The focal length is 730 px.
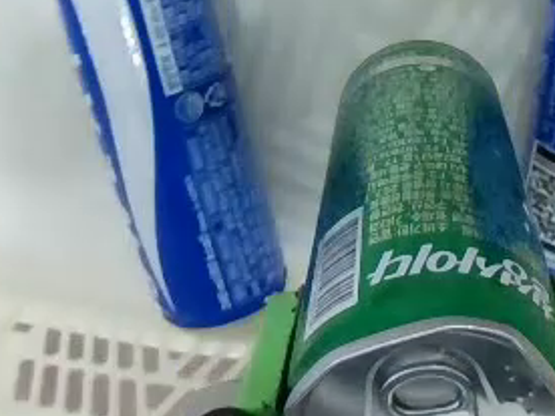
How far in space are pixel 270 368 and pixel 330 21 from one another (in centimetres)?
16.3

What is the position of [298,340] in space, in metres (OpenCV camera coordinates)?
(0.003, 0.024, 0.130)

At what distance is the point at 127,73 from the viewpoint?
0.226 meters

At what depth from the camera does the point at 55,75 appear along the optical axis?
0.289m

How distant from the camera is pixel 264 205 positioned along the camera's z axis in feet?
0.876

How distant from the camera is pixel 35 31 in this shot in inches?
11.10

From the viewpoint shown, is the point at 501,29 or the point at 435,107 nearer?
the point at 435,107

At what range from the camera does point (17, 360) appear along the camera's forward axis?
297mm

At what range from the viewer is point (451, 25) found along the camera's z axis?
0.252 m

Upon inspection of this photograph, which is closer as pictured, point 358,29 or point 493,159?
point 493,159

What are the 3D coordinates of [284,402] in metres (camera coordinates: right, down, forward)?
(0.001, 0.034, 0.125)

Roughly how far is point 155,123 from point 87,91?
27 millimetres

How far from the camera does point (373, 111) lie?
0.598ft

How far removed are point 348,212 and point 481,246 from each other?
32 millimetres

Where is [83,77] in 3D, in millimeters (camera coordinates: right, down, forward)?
(-65, -42, 234)

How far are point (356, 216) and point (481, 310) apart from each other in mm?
40

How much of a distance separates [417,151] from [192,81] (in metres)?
0.099

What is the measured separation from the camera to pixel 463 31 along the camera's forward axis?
0.252 m

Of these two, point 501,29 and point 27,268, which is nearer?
point 501,29

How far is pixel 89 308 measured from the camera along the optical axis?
0.333 meters

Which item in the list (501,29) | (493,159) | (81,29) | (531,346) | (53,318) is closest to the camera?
(531,346)

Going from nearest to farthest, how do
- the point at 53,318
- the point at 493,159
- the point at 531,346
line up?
the point at 531,346 < the point at 493,159 < the point at 53,318

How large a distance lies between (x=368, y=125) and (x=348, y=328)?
0.071 meters
